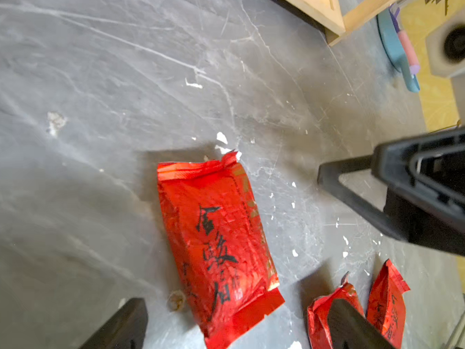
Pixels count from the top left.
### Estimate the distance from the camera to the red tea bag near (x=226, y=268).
122 millimeters

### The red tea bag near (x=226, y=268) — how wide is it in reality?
54 millimeters

